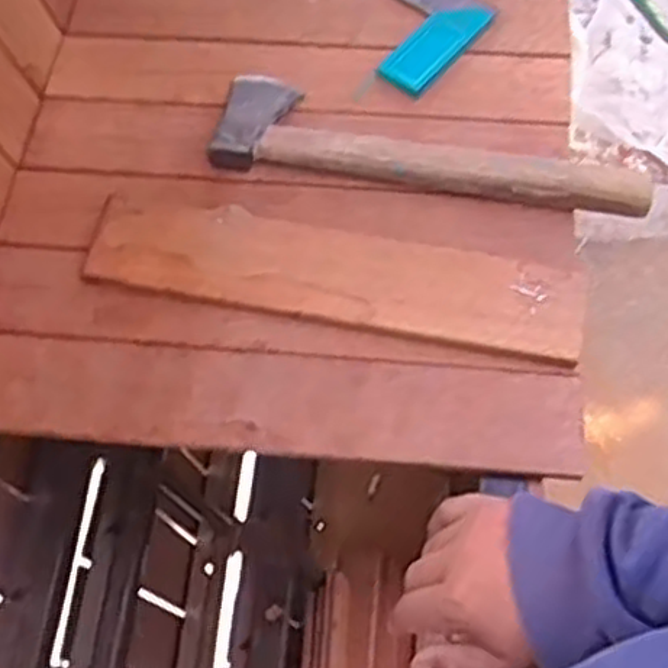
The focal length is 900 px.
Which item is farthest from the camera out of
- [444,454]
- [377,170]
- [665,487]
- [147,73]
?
[665,487]

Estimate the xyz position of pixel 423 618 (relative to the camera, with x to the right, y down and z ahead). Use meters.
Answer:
(0.049, 0.154, 0.512)

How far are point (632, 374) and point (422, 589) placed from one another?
99.5 centimetres

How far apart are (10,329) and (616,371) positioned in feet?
3.426

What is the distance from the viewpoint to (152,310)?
0.603m

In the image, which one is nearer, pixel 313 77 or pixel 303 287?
pixel 303 287

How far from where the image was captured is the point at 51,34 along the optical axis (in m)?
0.696

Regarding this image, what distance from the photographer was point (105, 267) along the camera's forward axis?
2.027 ft

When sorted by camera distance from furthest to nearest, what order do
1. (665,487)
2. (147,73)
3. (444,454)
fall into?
(665,487)
(147,73)
(444,454)

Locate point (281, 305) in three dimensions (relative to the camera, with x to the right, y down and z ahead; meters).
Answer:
(-0.034, -0.020, 0.593)

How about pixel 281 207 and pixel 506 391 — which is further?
pixel 281 207

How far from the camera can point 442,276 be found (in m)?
0.589

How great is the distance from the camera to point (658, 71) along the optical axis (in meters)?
1.728

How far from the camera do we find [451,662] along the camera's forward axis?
1.672ft

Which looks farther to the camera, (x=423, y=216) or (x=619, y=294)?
(x=619, y=294)

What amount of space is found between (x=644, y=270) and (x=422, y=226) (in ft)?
3.273

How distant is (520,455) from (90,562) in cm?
42.1

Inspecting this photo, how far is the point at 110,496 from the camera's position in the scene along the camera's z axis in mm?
814

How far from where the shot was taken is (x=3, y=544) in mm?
750

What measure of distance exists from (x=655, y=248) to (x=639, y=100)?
1.120ft

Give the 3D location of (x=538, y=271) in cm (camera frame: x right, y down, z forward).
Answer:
(13.4, -4.1, 58.6)

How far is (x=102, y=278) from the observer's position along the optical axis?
2.022 ft

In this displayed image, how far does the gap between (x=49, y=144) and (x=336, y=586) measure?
778 mm
